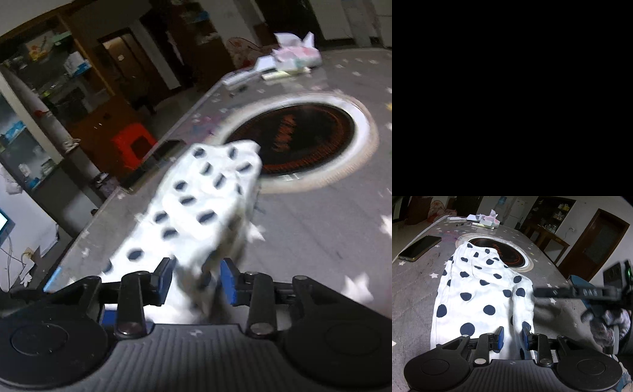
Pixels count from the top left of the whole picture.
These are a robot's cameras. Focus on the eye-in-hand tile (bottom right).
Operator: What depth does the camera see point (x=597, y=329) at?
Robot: About 15.9 cm from the camera.
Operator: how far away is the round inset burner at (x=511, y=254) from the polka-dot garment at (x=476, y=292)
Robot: Somewhere around 29.6 cm.
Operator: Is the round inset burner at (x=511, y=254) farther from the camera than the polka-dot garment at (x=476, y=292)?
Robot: Yes.
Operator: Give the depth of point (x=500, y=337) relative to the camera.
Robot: The camera is 11.5 cm from point (x=500, y=337).
